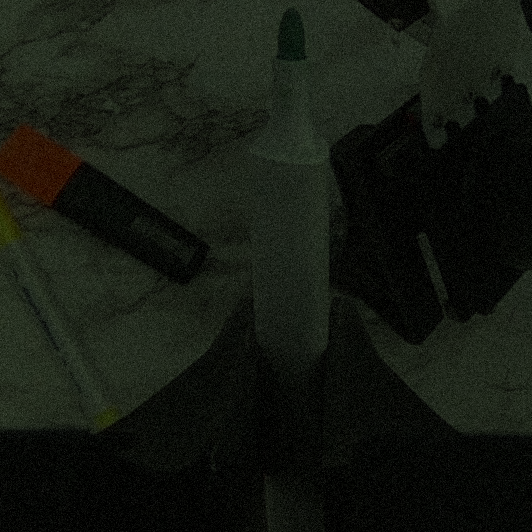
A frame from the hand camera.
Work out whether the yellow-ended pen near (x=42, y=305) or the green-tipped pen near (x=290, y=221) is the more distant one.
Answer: the yellow-ended pen
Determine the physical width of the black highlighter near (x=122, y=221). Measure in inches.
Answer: about 1.0 inches
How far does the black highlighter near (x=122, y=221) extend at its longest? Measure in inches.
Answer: about 4.2 inches
